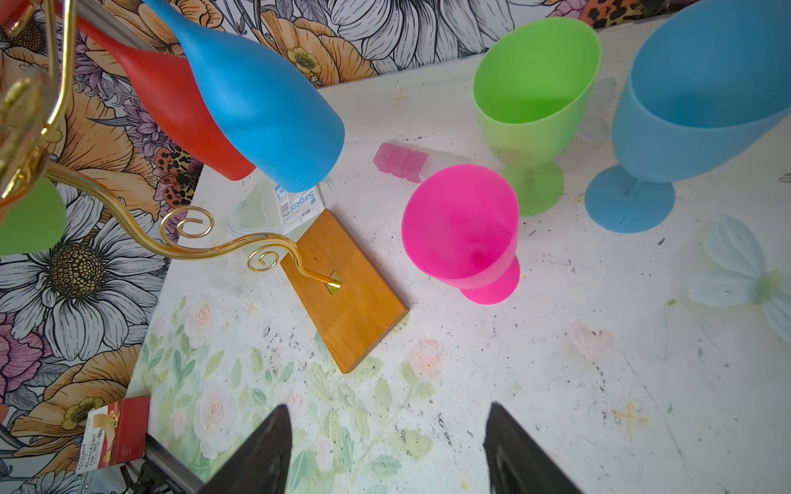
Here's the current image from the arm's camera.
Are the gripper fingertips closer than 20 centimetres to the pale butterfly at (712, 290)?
no
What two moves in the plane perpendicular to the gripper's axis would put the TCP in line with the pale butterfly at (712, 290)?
right 29.5 centimetres and down 4.9 centimetres
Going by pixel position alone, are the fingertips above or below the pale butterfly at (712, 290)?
below
